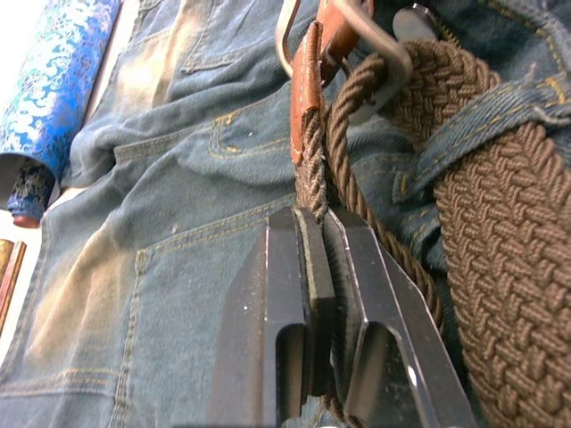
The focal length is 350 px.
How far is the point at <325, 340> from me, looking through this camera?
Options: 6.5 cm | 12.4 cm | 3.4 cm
6.5 cm
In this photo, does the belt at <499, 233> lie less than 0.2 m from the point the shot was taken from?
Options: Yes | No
Yes
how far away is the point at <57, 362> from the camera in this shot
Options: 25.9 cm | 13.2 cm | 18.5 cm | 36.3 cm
25.9 cm
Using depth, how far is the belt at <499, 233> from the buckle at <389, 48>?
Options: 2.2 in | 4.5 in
2.2 in
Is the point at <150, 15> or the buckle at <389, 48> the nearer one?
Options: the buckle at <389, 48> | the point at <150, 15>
the buckle at <389, 48>
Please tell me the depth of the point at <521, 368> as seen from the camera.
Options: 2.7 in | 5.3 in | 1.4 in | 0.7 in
2.7 in
